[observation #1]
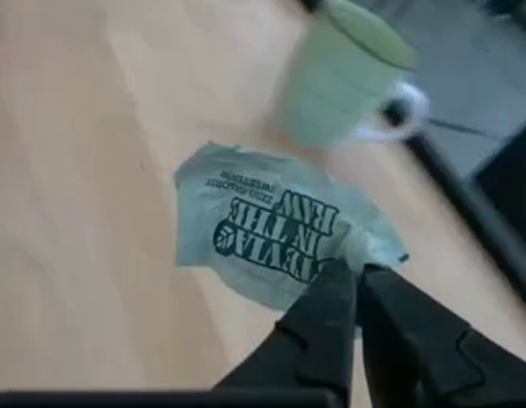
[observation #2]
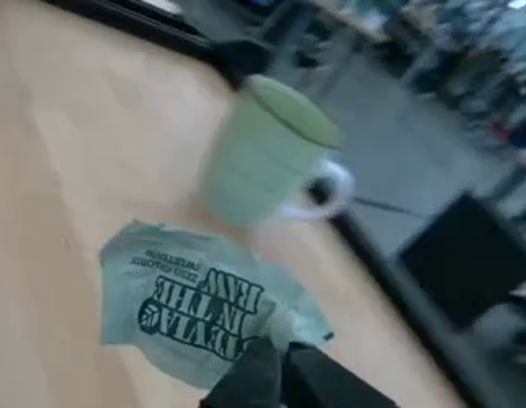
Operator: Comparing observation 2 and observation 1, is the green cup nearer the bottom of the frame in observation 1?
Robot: no
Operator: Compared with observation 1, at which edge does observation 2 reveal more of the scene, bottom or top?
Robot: top
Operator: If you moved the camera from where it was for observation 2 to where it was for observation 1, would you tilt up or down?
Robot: down
